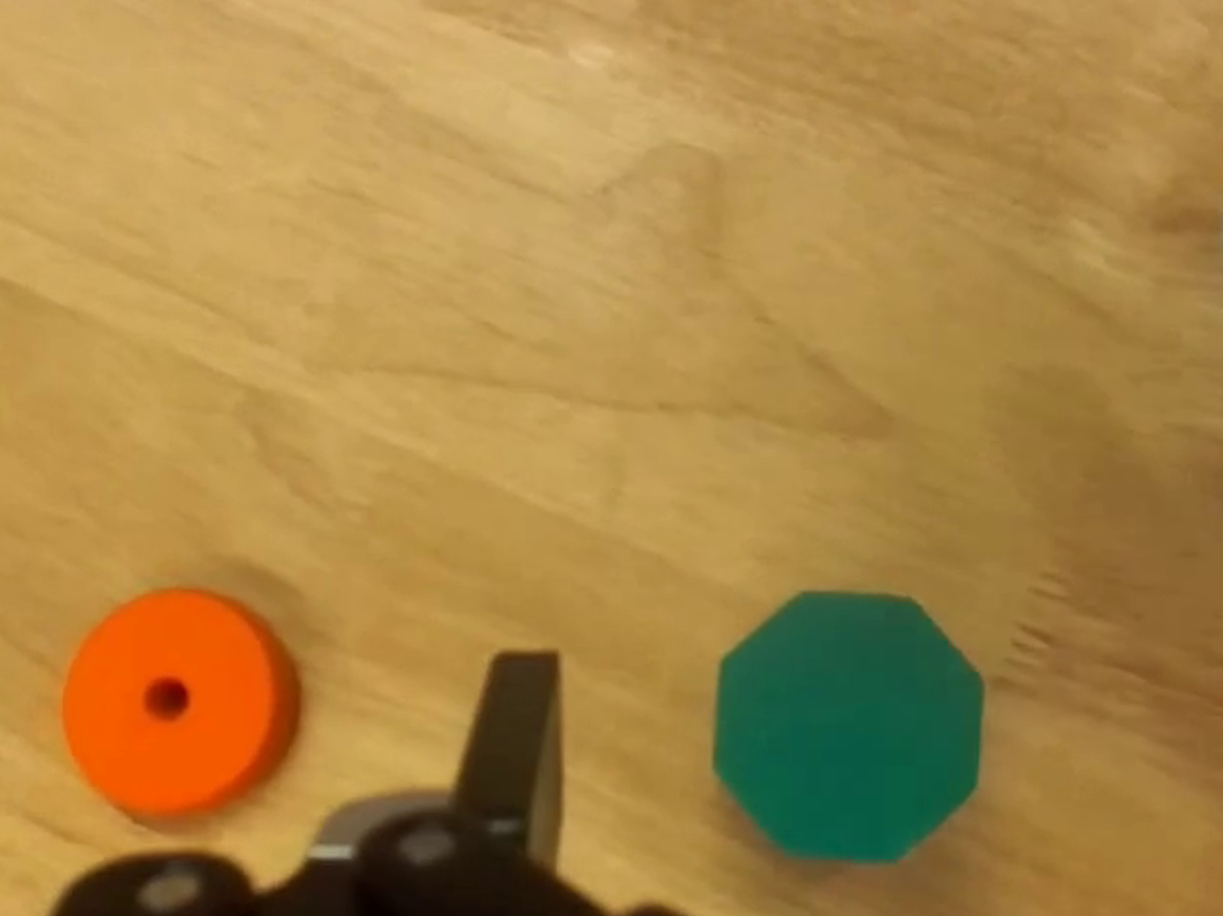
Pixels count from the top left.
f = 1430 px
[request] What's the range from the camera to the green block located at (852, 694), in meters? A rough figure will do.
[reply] 0.20 meters.
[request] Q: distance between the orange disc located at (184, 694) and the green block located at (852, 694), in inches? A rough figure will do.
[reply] 4 inches.
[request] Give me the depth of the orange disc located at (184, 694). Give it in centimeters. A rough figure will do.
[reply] 24 centimeters.
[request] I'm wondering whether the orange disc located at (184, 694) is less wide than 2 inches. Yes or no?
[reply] Yes.
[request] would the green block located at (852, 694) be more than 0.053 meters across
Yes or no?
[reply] No.
